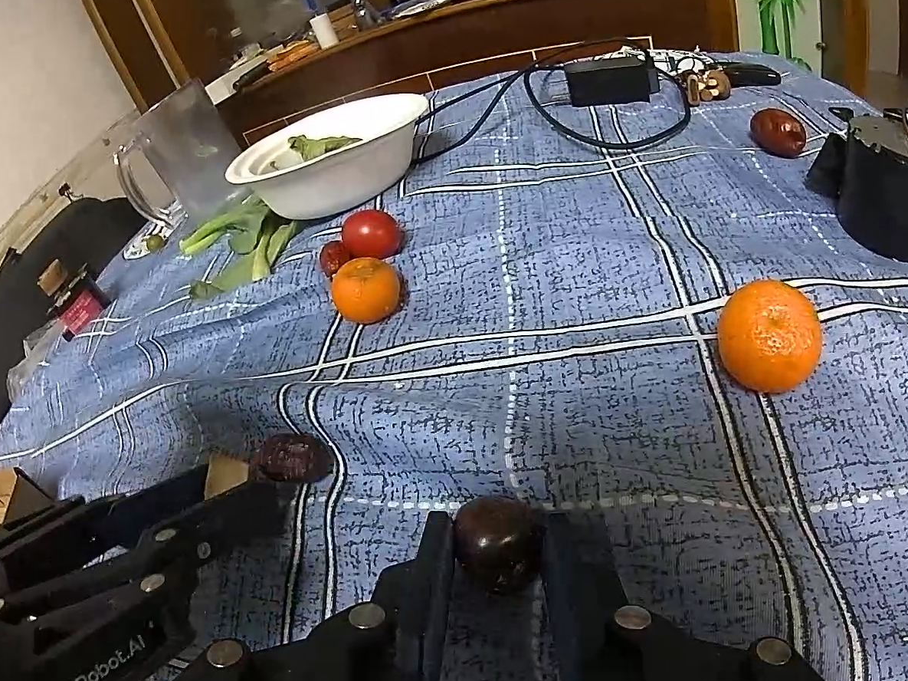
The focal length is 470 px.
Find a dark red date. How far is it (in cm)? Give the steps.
Position in the image: (499, 541)
Endpoints: (499, 497), (499, 593)
Size in pixels = 593 - 497 = 96 px
True size ≈ 2.5 cm
Distance = focal length × true size / size in pixels = 470 × 2.5 / 96 = 12.2 cm
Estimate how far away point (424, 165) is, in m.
0.300
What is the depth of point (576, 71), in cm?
30.3
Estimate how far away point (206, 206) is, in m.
0.343
